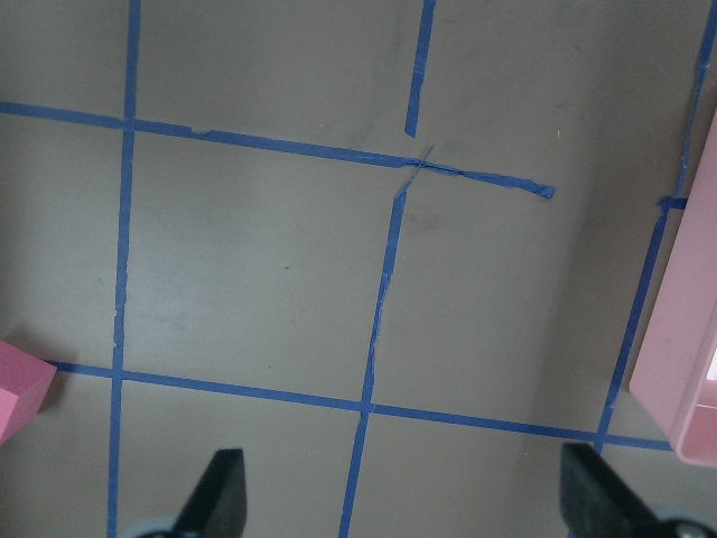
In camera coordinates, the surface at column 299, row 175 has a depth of 46.2 centimetres.
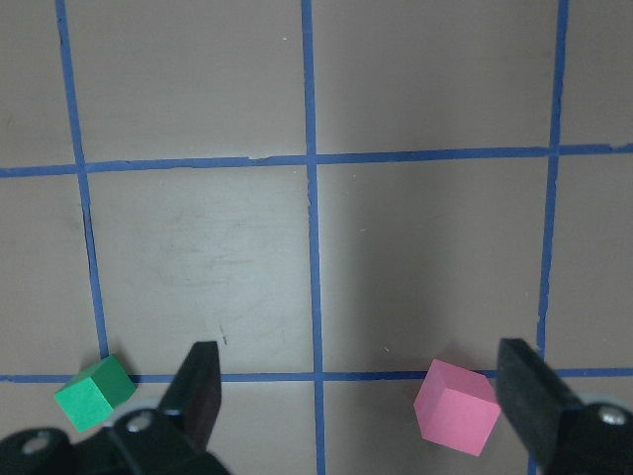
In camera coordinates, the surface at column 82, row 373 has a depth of 49.0 centimetres.
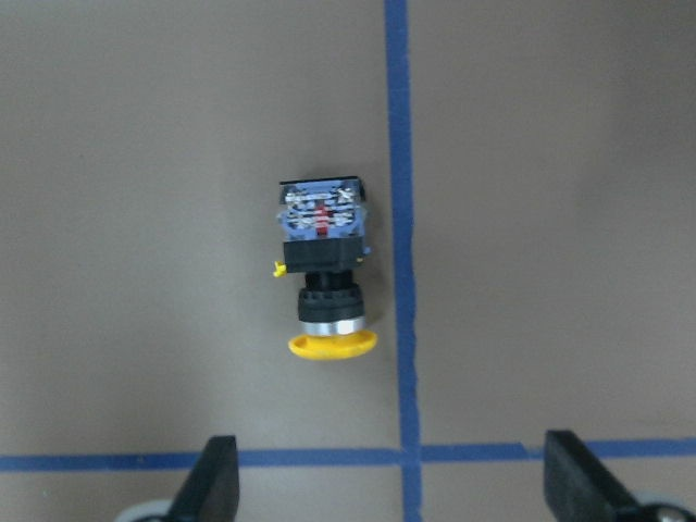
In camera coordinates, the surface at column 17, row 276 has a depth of 24.7 centimetres.
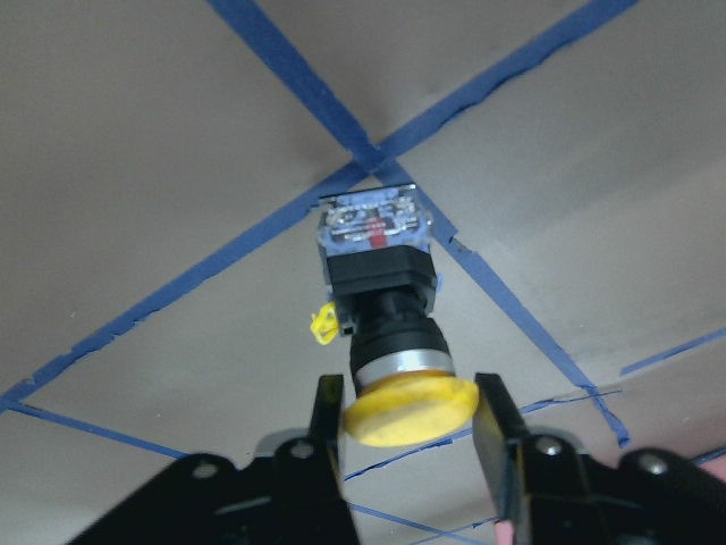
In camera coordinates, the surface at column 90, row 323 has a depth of 23.7 centimetres.
